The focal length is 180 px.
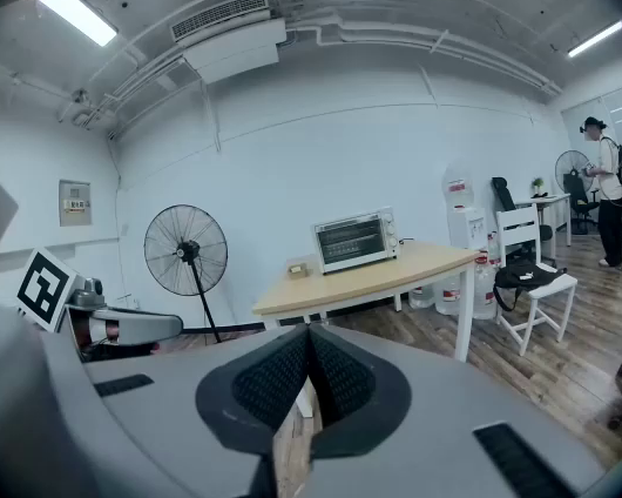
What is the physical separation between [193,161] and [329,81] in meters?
1.828

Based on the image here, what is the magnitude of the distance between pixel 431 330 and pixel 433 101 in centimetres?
251.8

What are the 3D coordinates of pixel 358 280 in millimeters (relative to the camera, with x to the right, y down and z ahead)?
(199, 132, 732)

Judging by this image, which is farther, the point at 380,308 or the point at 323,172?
the point at 380,308

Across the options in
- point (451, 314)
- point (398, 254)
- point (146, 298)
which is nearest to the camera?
point (398, 254)

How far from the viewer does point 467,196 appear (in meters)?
1.409

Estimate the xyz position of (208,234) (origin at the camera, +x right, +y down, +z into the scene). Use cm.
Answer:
(-84.6, -11.3, 133.4)

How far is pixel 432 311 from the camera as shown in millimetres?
1515

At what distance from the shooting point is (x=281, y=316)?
67.5cm

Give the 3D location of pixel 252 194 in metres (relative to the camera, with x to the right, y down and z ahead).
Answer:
(-0.596, -0.556, 1.709)

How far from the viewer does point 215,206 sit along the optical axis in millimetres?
1742

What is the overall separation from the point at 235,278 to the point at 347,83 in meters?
2.552

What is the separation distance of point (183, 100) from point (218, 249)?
2163 mm

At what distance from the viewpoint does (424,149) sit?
62.36 inches

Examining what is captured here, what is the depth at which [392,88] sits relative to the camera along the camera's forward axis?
59.28 inches

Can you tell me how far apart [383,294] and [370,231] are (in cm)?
34.9

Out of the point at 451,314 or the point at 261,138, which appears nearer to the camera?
the point at 451,314

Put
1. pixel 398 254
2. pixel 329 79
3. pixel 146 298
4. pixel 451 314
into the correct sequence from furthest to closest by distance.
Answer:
pixel 146 298, pixel 329 79, pixel 451 314, pixel 398 254

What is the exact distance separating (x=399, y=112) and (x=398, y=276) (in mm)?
1961

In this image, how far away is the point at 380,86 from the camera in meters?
1.510

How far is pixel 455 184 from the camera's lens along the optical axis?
4.808 feet

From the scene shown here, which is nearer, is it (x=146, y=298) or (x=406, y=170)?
(x=406, y=170)

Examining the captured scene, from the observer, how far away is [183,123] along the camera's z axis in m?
1.620
